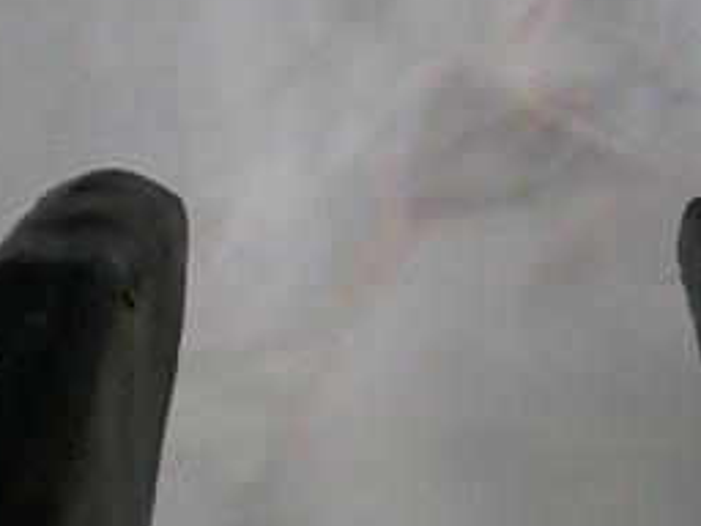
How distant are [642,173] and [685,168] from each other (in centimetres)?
2.4

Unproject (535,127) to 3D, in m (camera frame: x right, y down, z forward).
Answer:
(0.106, -0.078, 0.631)

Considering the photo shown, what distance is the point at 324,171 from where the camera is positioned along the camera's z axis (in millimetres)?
670

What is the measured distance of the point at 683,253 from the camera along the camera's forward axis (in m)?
0.104

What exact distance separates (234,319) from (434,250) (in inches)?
5.40

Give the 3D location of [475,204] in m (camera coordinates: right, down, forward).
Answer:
(0.073, -0.035, 0.650)

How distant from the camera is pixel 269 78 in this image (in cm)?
67.0

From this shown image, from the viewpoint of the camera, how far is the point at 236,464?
0.728 metres

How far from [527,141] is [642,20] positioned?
9.3cm

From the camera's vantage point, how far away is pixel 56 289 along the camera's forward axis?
0.072 metres

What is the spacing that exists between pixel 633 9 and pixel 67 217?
56.9cm

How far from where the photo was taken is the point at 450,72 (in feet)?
2.091

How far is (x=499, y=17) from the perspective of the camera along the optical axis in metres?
0.624

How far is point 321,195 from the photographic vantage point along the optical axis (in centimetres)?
67.3

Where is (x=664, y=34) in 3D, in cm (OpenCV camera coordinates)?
(17.3, -12.6, 60.3)

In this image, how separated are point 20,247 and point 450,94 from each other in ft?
1.893

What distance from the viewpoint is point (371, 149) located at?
65.9cm

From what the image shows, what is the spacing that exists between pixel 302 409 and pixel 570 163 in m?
0.228
